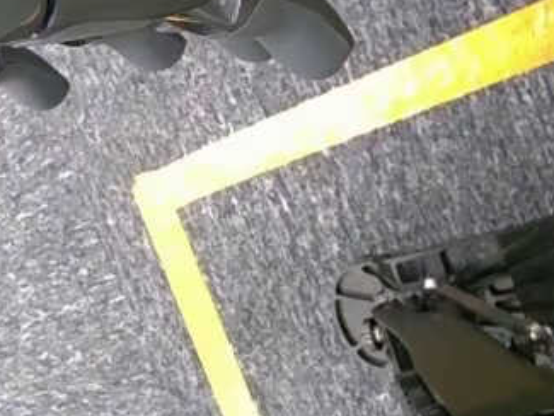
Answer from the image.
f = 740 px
(1) How far away from the viewer does the spot at pixel column 203, row 392 sit? Round it. Write numbers in words.
Solution: thirty-six inches
(2) what depth is the spot at pixel column 40, row 309 at
Round it. Write numbers in words.
Solution: forty inches
(3) Tell me if the spot at pixel column 111, row 323 is nearer to the camera than 16 inches. Reply YES or NO.
Solution: NO
(4) Report the depth value at the spot at pixel column 191, row 116. Round it. Write numbers in words.
Solution: thirty-two inches
